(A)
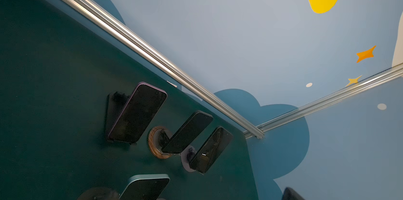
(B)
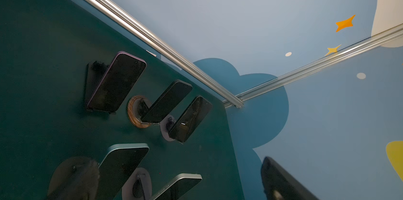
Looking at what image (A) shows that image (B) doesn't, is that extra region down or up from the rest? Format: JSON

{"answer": "up"}

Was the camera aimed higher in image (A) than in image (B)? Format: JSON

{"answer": "yes"}

